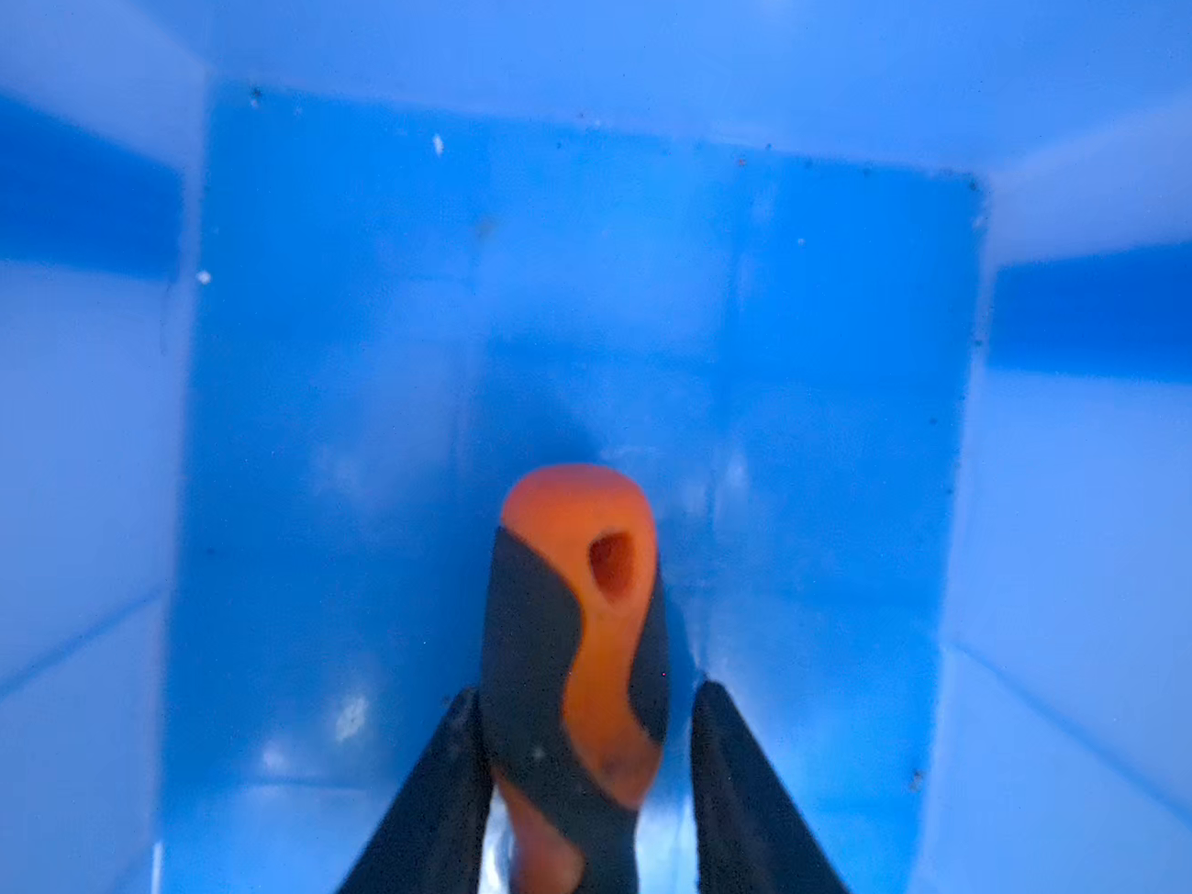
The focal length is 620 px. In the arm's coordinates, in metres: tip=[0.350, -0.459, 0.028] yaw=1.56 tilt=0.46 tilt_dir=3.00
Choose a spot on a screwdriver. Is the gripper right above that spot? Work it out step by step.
Screwdriver: pixel (572, 605)
Spot straight below the gripper: (591, 733)
Offset right in the picture ≈ -0.004 m
Offset up in the picture ≈ 0.025 m
Picture right, in the arm's axes = (cos(yaw), sin(yaw)) = (cos(1.56), sin(1.56)) = (0.011, 1.000)
Picture up, in the arm's axes = (-sin(yaw), cos(yaw)) = (-1.000, 0.011)
Move = offset right × picture right + offset up × picture up = -0.004 × (0.011, 1.000) + 0.025 × (-1.000, 0.011) = (-0.025, -0.004) m
Goal = tip + move = (0.350, -0.459) + (-0.025, -0.004) = (0.325, -0.463) m
Length of the move = √((-0.025)² + (-0.004)²) = 0.025 m
Lined up (within 0.02 m)? 0.025 ≥ 0.02, so no
